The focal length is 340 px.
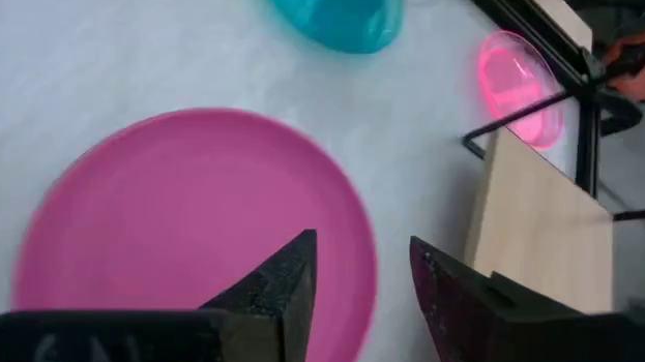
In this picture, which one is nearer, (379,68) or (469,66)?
(379,68)

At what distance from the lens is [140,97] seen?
0.22 m

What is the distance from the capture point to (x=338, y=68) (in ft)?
0.95

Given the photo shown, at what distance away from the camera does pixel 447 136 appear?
331 millimetres

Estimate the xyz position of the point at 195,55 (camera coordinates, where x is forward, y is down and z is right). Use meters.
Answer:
(0.237, -0.089, -0.090)

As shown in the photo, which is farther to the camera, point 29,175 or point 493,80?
point 493,80

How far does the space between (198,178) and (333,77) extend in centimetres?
14.2

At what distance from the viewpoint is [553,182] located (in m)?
0.31

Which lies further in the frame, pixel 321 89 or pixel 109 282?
pixel 321 89

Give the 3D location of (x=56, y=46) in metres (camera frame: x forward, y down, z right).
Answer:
(0.202, -0.081, -0.161)

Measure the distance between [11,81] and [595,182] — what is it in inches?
22.91

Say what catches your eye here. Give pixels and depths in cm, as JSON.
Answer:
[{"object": "magenta plate", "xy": [191, 223], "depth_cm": 21.3}]

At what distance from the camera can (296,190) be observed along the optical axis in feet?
0.81

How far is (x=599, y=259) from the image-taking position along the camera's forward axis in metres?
0.32

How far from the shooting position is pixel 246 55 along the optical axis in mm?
255

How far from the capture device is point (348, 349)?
0.783 ft

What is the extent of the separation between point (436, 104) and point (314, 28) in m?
0.14

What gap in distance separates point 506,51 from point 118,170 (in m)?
0.43
